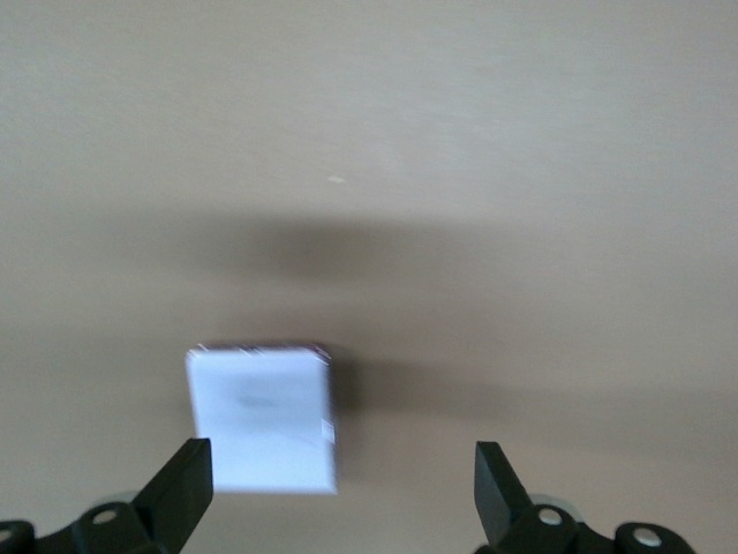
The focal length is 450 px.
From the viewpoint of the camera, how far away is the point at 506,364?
0.242 m

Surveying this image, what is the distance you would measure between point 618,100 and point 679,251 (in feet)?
0.269

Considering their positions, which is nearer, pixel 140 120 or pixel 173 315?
pixel 140 120

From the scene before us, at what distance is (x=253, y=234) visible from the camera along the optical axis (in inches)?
9.08

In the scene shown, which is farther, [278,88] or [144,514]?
[278,88]

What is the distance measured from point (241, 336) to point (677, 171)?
0.780ft

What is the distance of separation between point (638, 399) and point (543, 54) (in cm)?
18.7

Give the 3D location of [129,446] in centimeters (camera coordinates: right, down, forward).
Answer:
(-14.3, 9.6, 26.1)

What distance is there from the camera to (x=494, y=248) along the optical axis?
0.750 feet

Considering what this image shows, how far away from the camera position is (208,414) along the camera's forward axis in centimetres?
23.8

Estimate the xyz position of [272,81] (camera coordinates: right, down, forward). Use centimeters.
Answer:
(-4.8, -9.6, 21.4)

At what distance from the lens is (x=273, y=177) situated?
224mm

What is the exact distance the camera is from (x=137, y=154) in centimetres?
22.3

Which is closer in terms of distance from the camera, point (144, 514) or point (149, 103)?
point (144, 514)

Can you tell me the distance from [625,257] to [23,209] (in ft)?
1.026

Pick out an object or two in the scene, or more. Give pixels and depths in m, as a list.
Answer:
- lilac phone (262, 418): 0.236 m

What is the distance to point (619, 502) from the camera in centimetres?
25.8

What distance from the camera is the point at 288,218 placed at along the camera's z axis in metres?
0.228
